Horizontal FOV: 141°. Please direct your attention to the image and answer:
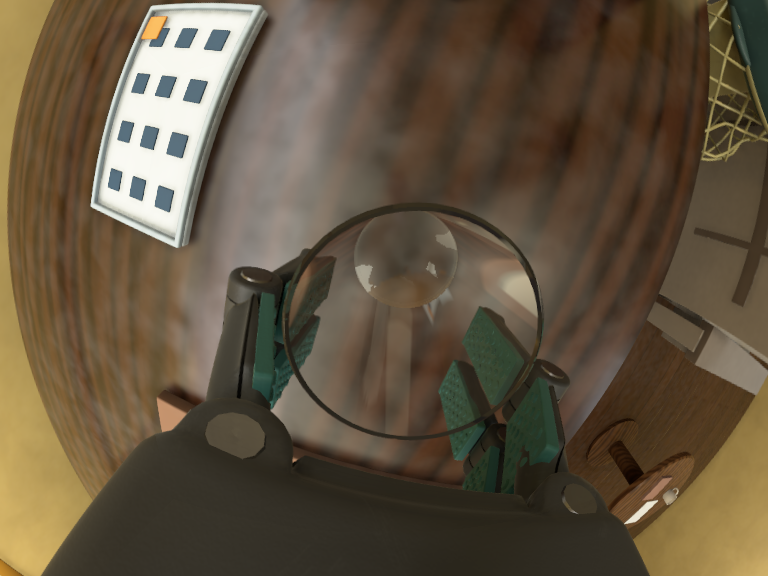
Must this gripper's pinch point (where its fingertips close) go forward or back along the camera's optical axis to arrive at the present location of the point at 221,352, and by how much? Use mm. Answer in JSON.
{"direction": "back", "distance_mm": 69}

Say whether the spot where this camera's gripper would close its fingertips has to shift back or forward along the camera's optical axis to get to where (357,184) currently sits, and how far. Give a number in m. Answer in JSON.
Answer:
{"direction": "forward", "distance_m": 0.048}

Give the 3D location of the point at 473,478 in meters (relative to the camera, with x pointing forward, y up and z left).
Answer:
(0.088, -0.064, -0.030)

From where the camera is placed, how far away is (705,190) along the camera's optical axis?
602 mm

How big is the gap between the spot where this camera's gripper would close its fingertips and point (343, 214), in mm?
91

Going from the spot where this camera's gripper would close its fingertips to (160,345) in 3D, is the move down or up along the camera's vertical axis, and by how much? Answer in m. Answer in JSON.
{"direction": "down", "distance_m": 0.026}

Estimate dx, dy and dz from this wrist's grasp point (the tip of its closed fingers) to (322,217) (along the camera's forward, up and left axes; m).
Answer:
(0.055, 0.066, 0.039)

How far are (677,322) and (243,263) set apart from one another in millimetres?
1245

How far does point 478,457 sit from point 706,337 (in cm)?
111.5

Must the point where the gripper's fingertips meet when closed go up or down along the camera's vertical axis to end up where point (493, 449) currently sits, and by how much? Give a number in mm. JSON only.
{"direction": "down", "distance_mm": 30}

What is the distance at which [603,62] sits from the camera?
13.7 cm

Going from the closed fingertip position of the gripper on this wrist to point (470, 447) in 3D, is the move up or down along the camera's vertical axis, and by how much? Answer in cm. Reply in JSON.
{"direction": "down", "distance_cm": 3.6}

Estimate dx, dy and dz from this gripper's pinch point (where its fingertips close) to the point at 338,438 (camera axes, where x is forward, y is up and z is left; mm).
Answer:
(110, -101, 40)

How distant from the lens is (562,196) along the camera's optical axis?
0.559 ft

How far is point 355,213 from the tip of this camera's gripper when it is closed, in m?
0.089

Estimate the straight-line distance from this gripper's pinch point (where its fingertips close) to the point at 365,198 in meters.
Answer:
0.093

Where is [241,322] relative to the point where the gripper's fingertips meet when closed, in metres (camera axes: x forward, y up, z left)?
(-0.061, 0.016, 0.035)

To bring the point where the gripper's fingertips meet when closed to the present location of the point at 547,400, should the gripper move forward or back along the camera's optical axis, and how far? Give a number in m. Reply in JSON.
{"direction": "back", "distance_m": 0.056}

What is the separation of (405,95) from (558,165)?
0.103 m

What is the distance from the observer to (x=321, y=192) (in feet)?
0.581
